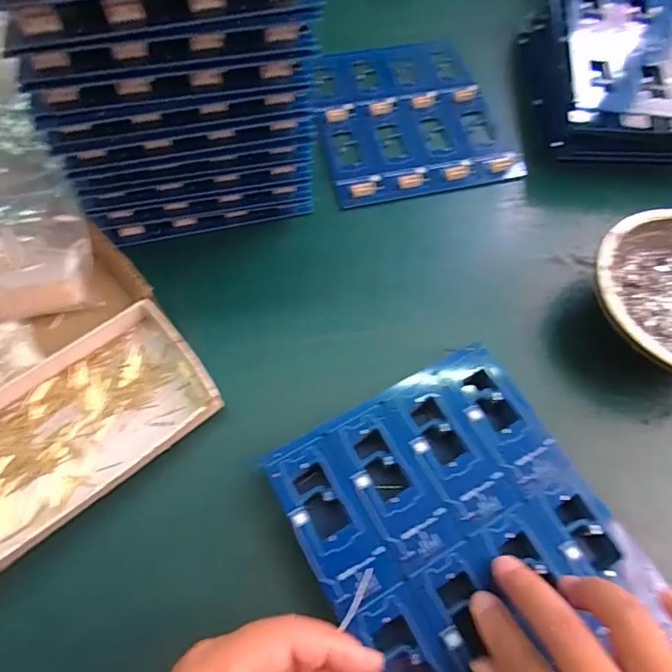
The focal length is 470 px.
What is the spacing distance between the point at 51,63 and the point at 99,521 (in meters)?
0.26

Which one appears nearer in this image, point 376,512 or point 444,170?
point 376,512

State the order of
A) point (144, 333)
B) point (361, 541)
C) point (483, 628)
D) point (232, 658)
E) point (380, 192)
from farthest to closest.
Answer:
1. point (380, 192)
2. point (144, 333)
3. point (361, 541)
4. point (483, 628)
5. point (232, 658)

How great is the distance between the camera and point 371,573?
0.26m

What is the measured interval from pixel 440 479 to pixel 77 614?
0.24 meters

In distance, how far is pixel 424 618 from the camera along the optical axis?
9.85 inches

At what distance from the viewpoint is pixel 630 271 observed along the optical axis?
357 millimetres

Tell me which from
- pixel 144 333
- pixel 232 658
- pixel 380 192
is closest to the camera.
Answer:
pixel 232 658

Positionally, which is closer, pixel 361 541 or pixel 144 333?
pixel 361 541

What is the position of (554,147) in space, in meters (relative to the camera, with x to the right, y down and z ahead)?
(0.190, -0.165, 0.413)

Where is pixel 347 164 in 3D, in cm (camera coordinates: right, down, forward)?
(1.0, -14.8, 40.8)

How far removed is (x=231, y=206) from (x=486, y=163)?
0.22 m

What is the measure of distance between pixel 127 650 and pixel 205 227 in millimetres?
298

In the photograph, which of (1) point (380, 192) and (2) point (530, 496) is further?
(1) point (380, 192)

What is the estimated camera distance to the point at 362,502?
10.81 inches

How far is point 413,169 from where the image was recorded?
40.6 centimetres

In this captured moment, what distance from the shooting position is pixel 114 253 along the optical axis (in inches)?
13.18

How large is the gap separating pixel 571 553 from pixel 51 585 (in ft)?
1.00

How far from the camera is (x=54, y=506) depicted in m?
0.28

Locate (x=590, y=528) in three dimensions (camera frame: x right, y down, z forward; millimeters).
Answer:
(147, 111, 273)

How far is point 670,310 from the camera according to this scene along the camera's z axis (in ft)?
1.10

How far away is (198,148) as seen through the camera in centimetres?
31.9

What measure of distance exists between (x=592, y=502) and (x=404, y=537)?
0.373 ft
